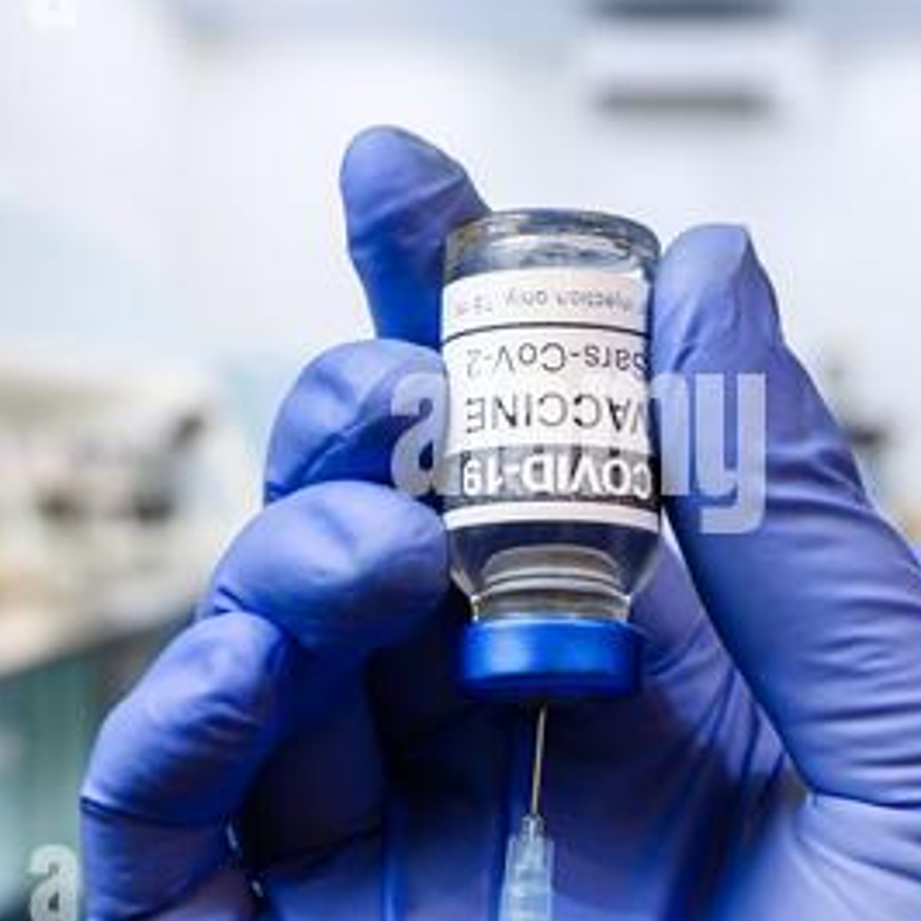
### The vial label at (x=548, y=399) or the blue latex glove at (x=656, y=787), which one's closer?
The vial label.

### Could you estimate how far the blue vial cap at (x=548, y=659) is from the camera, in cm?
Around 14.4 centimeters.

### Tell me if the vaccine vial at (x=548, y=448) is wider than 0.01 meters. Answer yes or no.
Yes.

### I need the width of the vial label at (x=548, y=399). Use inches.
Around 1.0 inches.

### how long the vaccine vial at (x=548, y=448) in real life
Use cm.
Around 5.2 centimeters.

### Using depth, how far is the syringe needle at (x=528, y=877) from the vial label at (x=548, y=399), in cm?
Around 5.7 centimeters.

